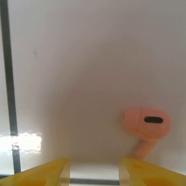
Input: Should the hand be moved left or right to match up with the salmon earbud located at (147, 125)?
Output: right
